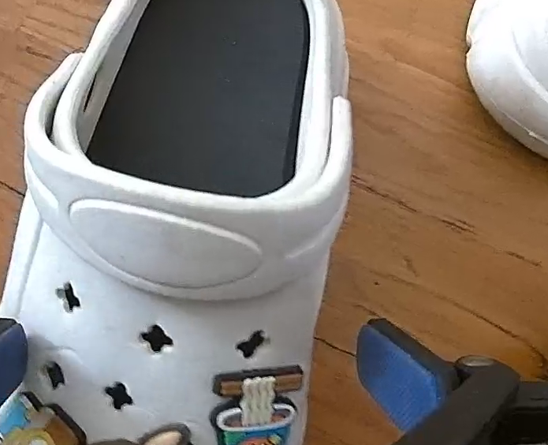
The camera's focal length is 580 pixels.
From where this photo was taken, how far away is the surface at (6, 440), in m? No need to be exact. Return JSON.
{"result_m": 0.13}
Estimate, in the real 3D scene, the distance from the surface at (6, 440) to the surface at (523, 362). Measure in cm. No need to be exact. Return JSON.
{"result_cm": 20}
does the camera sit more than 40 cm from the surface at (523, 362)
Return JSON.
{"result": false}
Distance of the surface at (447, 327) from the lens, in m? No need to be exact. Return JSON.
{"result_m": 0.23}
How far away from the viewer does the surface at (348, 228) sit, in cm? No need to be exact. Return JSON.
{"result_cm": 23}
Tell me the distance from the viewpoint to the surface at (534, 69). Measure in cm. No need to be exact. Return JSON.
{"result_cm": 21}
